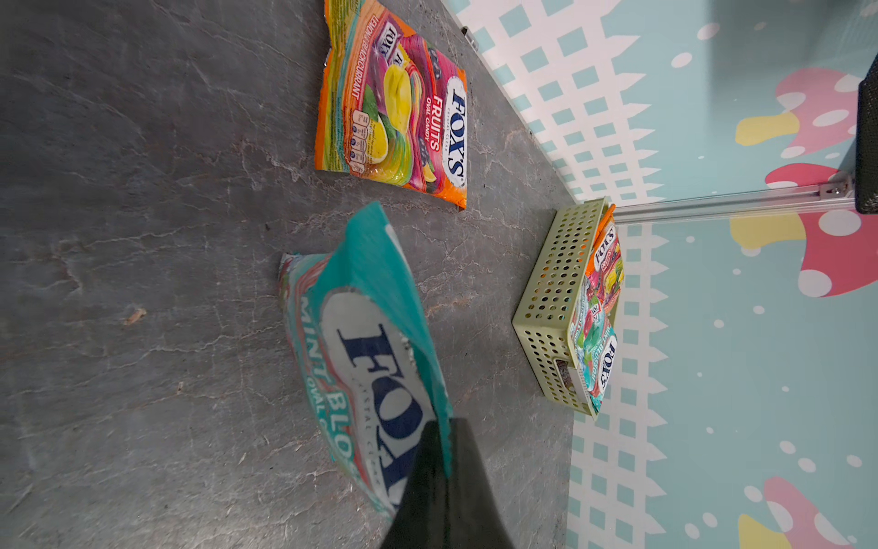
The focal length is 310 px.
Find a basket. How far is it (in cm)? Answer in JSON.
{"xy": [541, 321], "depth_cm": 40.6}
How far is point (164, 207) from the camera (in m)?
0.154
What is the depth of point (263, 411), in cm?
18.8
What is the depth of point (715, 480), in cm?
55.6
